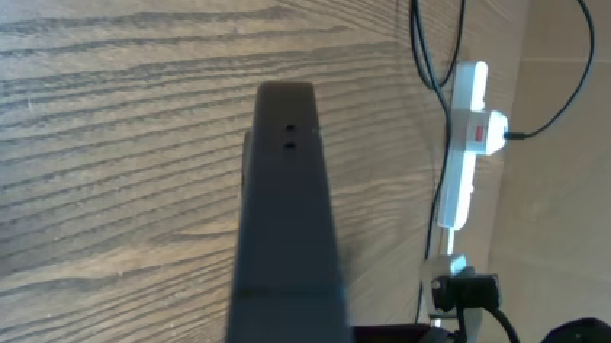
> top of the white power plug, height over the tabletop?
55 millimeters
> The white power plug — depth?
545 millimeters
